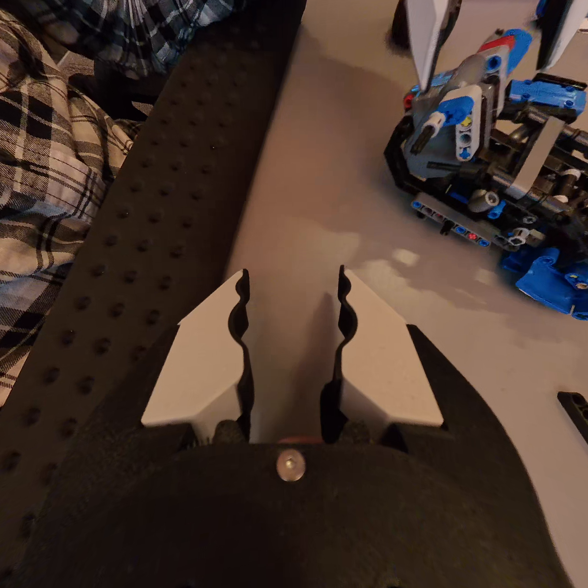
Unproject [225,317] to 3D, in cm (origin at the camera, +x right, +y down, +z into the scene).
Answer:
(-2.6, 0.9, 9.4)

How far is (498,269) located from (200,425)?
19.8 cm

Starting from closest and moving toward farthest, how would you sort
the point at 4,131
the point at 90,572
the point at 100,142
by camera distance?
1. the point at 90,572
2. the point at 4,131
3. the point at 100,142

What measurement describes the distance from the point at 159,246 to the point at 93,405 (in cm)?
9.5

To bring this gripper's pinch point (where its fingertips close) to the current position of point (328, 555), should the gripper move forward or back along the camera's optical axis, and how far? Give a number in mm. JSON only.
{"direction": "back", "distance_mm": 114}

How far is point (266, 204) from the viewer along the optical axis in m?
0.19

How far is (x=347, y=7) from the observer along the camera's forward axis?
0.850 feet

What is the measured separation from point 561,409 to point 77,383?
26.7 centimetres

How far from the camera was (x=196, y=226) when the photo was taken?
16.1cm

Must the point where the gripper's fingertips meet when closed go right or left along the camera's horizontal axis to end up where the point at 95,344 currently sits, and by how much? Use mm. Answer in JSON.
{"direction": "left", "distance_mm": 112}

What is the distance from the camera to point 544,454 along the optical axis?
133mm

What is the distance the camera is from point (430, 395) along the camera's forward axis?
67mm

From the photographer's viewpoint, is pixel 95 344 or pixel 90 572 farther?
pixel 95 344

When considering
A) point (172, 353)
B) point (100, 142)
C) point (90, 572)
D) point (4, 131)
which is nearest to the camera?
point (90, 572)

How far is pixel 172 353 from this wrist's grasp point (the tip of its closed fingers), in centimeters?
9.0

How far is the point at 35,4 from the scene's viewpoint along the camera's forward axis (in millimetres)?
192

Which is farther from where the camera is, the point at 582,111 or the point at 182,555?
the point at 582,111

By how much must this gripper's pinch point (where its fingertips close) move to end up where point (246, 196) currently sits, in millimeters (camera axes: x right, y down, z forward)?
(-37, -60, 39)

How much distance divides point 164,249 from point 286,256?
79 mm

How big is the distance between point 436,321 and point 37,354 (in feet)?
0.77

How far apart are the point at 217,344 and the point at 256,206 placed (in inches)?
5.32

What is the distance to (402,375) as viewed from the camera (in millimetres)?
72

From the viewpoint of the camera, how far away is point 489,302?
159mm

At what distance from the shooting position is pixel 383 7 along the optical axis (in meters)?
0.26

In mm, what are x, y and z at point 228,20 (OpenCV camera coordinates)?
(-60, -249, 225)

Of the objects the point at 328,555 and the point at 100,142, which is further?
the point at 100,142

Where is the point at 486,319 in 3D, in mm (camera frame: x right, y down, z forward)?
(122, 16, 156)
